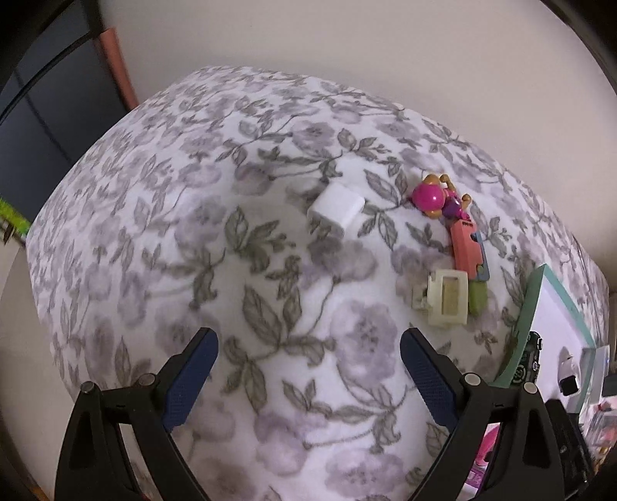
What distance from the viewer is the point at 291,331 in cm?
19.9

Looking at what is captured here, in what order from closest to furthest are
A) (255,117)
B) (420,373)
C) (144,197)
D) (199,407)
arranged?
1. (420,373)
2. (199,407)
3. (144,197)
4. (255,117)

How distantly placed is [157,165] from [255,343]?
299 millimetres

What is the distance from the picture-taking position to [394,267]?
22.2 cm

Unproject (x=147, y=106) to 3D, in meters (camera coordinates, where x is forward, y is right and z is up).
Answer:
(0.386, -0.394, 0.391)

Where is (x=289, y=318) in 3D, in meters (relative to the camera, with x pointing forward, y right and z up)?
(0.203, -0.016, -0.046)

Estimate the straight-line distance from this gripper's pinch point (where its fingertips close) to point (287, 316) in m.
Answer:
0.076

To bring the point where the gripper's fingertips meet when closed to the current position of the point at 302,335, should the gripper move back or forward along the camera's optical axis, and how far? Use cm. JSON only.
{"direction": "forward", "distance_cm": 6.7}

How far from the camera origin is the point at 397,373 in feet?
0.600

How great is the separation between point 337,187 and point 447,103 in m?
0.319

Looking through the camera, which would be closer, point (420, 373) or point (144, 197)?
point (420, 373)

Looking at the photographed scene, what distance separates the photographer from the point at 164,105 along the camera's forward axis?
374 mm

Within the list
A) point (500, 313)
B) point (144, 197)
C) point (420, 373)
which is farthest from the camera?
point (144, 197)

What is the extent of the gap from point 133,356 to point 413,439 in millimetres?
285

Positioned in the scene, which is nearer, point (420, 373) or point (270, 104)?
point (420, 373)

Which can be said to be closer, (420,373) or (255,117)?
(420,373)

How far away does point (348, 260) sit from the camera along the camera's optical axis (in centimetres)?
22.5

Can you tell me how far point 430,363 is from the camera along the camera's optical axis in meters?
0.081

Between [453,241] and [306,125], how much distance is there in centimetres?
25.9

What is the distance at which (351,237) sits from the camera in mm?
235

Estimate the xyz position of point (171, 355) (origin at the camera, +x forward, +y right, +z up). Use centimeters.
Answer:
(18.6, -12.9, -8.5)

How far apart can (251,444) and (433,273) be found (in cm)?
23.4

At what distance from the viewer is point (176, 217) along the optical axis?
24.6cm

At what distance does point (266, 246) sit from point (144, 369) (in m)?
0.181

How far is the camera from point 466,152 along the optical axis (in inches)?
11.77

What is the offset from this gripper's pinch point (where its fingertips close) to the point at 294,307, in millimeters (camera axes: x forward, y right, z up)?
(77, -11, -3)

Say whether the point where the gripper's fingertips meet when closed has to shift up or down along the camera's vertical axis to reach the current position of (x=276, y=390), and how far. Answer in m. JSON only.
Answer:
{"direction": "down", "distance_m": 0.070}
